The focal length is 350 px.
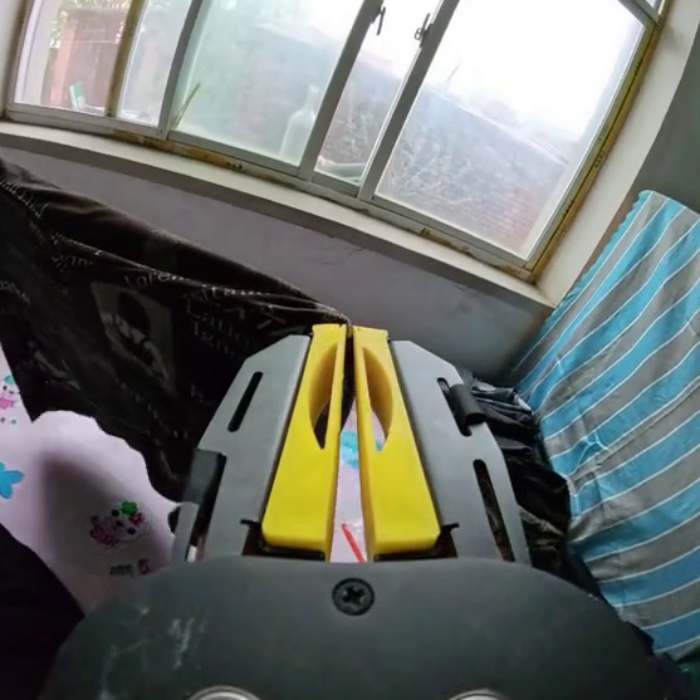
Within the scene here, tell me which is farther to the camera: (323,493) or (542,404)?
(542,404)

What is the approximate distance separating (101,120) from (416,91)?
121.7 centimetres

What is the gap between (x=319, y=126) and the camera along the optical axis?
1.109 m

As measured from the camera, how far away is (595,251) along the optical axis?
1.182m

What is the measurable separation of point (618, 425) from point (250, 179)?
1447mm

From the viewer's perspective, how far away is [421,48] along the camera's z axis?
927 mm

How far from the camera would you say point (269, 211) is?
107.5 centimetres

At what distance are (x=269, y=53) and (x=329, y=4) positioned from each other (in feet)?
0.902

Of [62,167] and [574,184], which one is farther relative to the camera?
[574,184]

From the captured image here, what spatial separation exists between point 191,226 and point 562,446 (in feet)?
4.817

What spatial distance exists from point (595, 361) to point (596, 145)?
37.42 inches

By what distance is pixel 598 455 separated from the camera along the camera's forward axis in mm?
879

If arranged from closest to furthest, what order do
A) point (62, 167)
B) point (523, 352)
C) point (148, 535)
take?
point (148, 535) → point (62, 167) → point (523, 352)

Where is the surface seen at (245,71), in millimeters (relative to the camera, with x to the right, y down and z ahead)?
(-376, -981, 976)

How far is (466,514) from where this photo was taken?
0.210 feet

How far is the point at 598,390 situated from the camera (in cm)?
95.9

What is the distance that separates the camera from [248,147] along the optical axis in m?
1.165

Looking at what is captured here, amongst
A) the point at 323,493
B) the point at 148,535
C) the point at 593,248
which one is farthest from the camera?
the point at 593,248

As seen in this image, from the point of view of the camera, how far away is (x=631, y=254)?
3.070 ft

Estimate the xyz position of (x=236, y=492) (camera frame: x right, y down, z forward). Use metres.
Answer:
(-0.023, 0.029, 0.066)

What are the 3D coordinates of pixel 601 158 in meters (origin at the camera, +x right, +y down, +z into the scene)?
(1.106, -0.811, 1.162)

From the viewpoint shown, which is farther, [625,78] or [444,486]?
[625,78]

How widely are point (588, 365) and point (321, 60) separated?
1395 mm
